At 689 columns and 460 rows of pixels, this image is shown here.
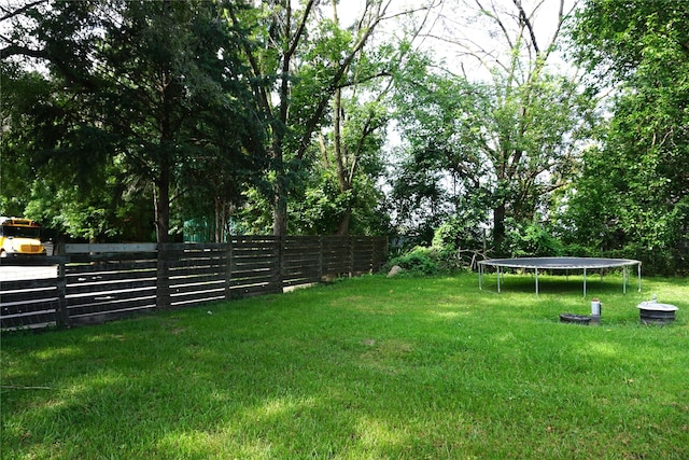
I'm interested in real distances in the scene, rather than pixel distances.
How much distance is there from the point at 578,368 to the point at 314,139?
507 inches

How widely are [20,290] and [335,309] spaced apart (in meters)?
4.12

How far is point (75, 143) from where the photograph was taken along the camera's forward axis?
5645 millimetres

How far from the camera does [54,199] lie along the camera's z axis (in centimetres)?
1392

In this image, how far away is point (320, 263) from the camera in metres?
10.5

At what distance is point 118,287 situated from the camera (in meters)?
5.94

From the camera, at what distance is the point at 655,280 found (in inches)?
432

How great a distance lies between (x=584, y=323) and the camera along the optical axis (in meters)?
5.61

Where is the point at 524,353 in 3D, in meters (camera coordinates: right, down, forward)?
(1.79, 1.23, 4.17)

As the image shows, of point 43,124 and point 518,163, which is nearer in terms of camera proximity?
point 43,124

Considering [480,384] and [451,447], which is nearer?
[451,447]

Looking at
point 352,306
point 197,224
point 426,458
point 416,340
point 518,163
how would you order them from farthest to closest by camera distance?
point 197,224, point 518,163, point 352,306, point 416,340, point 426,458

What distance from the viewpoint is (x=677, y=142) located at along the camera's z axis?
1089 cm

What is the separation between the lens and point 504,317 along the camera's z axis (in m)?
6.14

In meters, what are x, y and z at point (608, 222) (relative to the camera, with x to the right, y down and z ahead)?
(8.14, -0.23, 12.97)

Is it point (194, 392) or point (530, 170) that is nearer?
point (194, 392)

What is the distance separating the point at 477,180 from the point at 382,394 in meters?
12.9

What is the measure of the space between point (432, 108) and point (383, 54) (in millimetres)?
2677

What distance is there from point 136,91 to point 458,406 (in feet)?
19.6

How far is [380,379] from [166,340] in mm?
2567

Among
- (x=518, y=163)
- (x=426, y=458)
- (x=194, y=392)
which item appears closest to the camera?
(x=426, y=458)

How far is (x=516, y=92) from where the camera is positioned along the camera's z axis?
1416cm

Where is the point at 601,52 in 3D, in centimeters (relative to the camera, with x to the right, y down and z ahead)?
(746, -516, 1223)
